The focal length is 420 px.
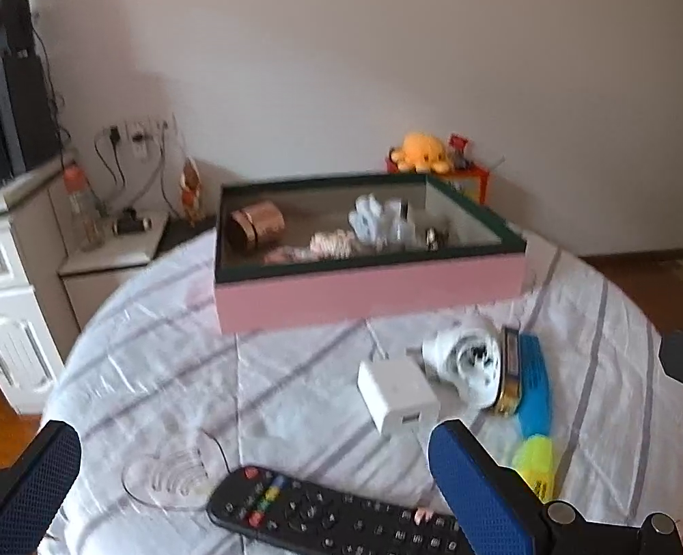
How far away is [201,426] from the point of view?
237 millimetres

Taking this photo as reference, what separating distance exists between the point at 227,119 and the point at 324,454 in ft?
4.195

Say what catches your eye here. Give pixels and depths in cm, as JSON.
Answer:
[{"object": "pink tray", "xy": [371, 290], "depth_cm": 33.8}, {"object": "black remote", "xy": [343, 526], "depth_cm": 17.4}, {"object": "white charger cube", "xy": [396, 396], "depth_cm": 24.5}, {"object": "blue highlighter", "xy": [531, 389], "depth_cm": 26.0}, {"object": "copper cylinder", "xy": [256, 225], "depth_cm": 42.8}, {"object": "white plug adapter", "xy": [463, 359], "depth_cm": 27.2}]

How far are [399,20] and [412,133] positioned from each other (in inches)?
16.36

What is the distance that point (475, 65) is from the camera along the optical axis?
1393 millimetres

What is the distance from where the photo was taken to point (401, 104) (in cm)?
140.3

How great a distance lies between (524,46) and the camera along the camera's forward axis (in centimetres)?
139.7

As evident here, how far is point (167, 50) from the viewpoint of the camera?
1.129m

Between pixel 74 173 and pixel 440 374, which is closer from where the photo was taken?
pixel 440 374

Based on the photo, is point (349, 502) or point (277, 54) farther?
point (277, 54)

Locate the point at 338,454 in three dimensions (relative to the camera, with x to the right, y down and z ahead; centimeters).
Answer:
(0.1, 10.1, 22.7)

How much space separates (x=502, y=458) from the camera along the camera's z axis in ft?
0.735

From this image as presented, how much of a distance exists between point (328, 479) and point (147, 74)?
1351 mm

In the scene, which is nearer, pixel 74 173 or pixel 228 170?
pixel 74 173

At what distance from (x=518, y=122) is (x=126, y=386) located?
1710 millimetres

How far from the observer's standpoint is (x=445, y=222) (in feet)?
1.691

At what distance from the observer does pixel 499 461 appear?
0.222m

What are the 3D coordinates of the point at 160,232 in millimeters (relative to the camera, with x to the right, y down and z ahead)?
(-548, -145, 1202)
